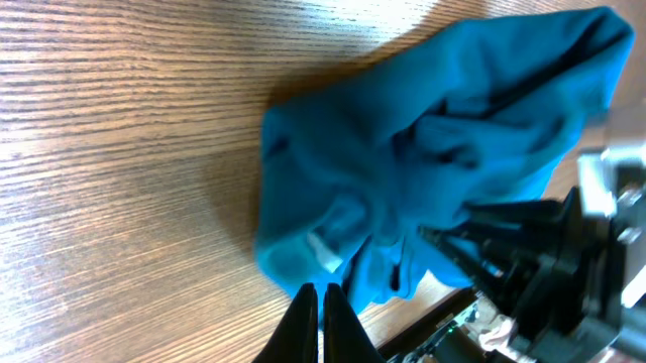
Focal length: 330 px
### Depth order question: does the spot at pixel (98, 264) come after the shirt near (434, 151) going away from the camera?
No.

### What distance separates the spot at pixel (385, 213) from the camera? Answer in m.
0.19 m.

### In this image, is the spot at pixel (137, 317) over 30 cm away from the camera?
No.

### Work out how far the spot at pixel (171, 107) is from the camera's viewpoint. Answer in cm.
12 cm.

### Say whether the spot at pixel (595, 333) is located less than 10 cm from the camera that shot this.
No.

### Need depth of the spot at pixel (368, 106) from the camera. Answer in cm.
17 cm.

